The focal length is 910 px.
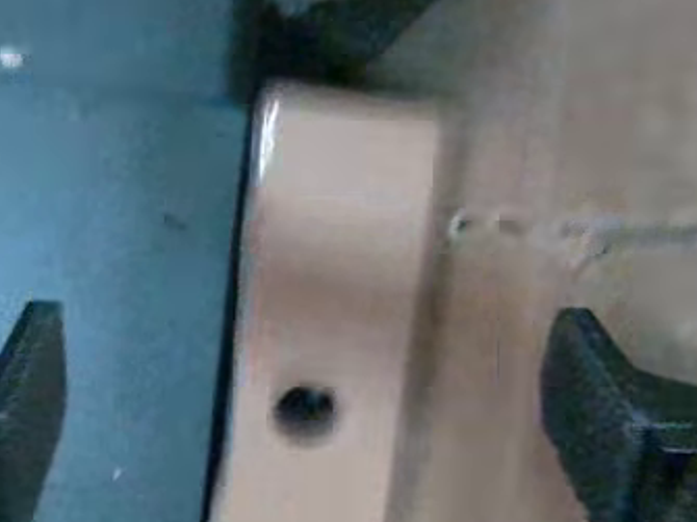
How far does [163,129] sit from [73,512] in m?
0.14

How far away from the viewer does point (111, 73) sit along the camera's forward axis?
0.915ft

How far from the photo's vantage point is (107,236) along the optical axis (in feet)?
0.96

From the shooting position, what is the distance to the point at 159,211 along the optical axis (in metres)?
0.30

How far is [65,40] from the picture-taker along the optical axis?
10.81 inches

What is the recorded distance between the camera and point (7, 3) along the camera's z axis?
0.27 m

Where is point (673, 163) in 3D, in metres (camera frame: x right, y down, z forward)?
(0.054, -0.016, 0.159)

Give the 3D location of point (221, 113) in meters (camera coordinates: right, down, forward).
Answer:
(-0.042, -0.047, 0.293)

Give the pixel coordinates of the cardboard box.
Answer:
[313, 414]

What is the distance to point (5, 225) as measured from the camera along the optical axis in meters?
0.29

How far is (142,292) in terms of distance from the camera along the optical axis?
0.30 m

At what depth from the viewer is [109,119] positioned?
288mm
